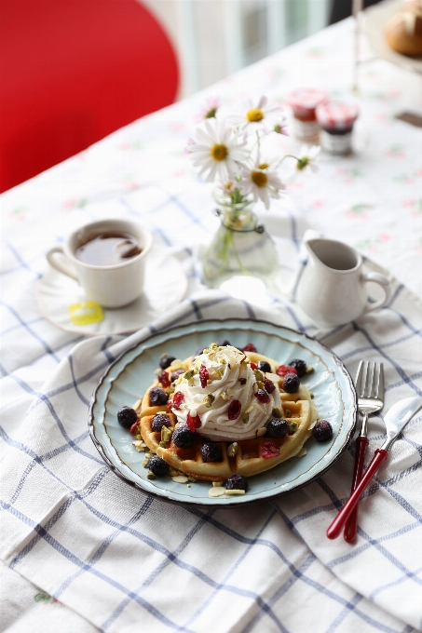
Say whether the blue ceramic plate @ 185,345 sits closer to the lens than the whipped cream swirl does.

No

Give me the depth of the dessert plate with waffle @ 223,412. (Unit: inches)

About 31.4 inches

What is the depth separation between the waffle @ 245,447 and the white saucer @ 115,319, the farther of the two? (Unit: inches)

About 7.0 inches

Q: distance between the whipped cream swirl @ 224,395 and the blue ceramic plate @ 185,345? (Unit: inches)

About 5.3 inches

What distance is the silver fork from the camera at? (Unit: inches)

About 33.9 inches

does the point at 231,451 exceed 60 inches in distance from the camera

No

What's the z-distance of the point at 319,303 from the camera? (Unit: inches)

About 36.9 inches

